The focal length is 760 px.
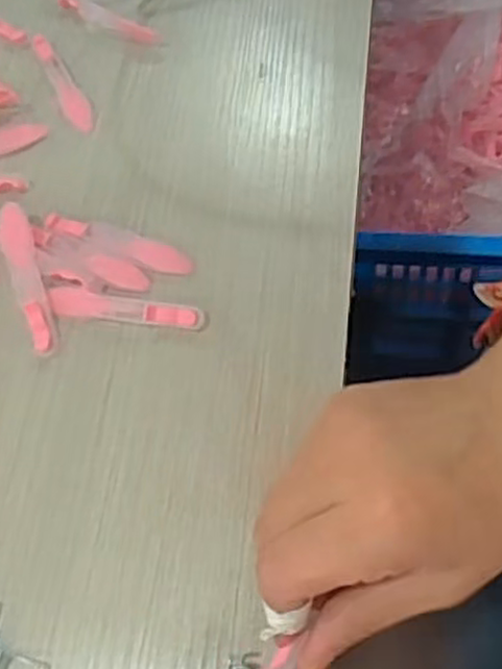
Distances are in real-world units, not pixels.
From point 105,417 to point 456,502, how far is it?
0.536ft

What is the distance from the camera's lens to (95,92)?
420mm

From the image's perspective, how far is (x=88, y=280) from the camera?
36.1cm

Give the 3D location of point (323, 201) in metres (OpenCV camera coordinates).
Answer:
(0.036, -0.066, 0.370)

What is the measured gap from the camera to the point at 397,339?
3.121ft

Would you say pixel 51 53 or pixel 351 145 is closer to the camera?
pixel 351 145

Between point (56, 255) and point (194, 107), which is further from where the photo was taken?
point (194, 107)

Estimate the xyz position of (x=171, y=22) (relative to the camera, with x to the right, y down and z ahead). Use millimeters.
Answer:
(-46, -182, 432)

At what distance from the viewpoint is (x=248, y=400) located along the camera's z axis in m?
0.33

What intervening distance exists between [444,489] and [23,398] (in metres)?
0.20

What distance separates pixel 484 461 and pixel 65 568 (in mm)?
170

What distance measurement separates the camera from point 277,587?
9.61 inches

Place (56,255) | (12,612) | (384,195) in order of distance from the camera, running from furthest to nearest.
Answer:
1. (384,195)
2. (56,255)
3. (12,612)

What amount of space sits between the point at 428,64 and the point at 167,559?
79.6cm

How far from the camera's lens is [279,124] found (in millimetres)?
394

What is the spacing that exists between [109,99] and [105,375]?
0.542 feet

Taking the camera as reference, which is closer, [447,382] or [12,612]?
[447,382]

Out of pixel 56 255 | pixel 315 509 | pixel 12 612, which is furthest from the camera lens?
pixel 56 255

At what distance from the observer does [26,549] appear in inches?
12.54

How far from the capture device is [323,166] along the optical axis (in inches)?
14.96

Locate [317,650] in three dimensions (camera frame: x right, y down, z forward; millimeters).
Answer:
(23, 104, 264)

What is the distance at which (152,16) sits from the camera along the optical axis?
1.445 feet
